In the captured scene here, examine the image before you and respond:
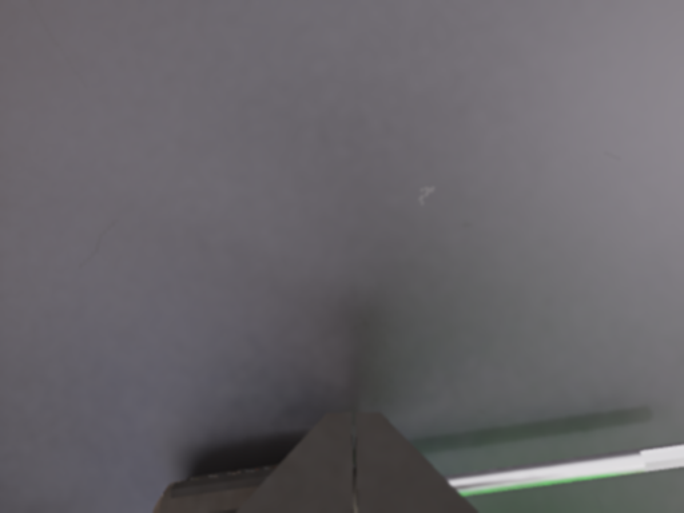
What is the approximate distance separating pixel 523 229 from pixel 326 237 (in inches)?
1.37

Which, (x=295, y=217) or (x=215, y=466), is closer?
(x=295, y=217)

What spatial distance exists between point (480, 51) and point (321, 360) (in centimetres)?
6.3

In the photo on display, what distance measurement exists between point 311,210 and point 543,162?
40 millimetres

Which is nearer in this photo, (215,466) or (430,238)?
(430,238)

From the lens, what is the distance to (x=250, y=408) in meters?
0.125

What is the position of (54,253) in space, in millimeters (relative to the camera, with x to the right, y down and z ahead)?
(-53, -1, 111)

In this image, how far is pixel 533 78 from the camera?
0.096 metres

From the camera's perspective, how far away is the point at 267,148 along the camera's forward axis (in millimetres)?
102

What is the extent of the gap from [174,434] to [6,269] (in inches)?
1.86

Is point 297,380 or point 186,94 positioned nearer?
point 186,94

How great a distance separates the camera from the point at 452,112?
0.325 feet

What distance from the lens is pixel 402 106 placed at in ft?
0.324

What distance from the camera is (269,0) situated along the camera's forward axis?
0.093m

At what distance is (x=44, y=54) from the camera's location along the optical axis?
9.7cm

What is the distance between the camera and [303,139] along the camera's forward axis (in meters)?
0.102

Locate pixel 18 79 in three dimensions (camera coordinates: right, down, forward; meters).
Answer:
(-0.052, -0.029, 0.098)
